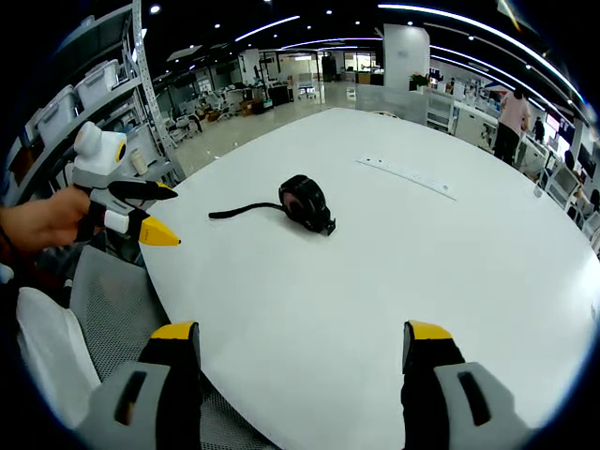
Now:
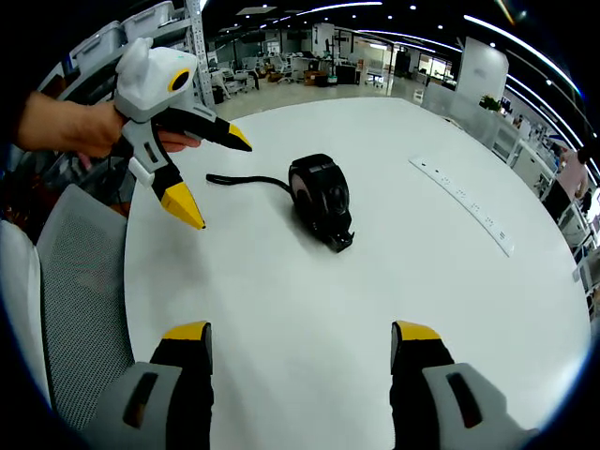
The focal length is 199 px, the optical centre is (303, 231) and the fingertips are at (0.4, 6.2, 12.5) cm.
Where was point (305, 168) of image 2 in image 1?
[291, 186]
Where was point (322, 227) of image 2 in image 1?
[314, 222]
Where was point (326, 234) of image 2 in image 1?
[318, 226]
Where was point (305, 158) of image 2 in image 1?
[288, 181]
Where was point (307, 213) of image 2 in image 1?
[300, 217]
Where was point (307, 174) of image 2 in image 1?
[295, 190]
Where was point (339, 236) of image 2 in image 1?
[326, 224]
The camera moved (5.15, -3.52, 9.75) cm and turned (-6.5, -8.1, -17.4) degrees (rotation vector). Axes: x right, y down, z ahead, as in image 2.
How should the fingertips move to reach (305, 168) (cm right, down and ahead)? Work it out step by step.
Same point in image 1: (291, 186)
Lens distortion: small
Without the rotation = (291, 186) rotated by (6.5, 8.1, 17.4) degrees = (337, 164)
Disparity in x = 337 - 305 = 32 px
Pixels from centre = 337 - 303 = 34 px
Depth = (focal length × move right - pixels from centre × move ahead) / disparity = (199 × 5.15 - 34 × 9.75) / 32 = (1024.85 - 331.5) / 32 = 693.35 / 32 = 21.7 cm
Right of the camera ≈ 0.2 cm
Down from the camera ≈ -7.2 cm
Offset = (right, down, depth) - fingertips = (0.2, -7.2, 21.7) - (0.4, 6.2, 12.5) = (-0.2, -13.4, 9.2) cm
Between the fingers? no
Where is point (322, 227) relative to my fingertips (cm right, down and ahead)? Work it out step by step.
Same point in image 1: (314, 222)
Lens distortion: small
Without the rotation = (314, 222) rotated by (6.5, 8.1, 17.4) degrees = (348, 207)
Disparity in x = 348 - 322 = 26 px
Pixels from centre = 348 - 303 = 45 px
Depth = (focal length × move right - pixels from centre × move ahead) / disparity = (199 × 5.15 - 45 × 9.75) / 26 = (1024.85 - 438.75) / 26 = 586.1 / 26 = 22.5 cm
Right of the camera = (x - centre x) × depth / focal length = (322 - 303) × 22.5 / 199 = 2.1 cm
Down from the camera = (y - centre y) × depth / focal length = (227 - 231) × 22.5 / 199 = -0.5 cm
Offset = (right, down, depth) - fingertips = (2.1, -0.5, 22.5) - (0.4, 6.2, 12.5) = (1.7, -6.7, 10.0) cm
Between the fingers? no
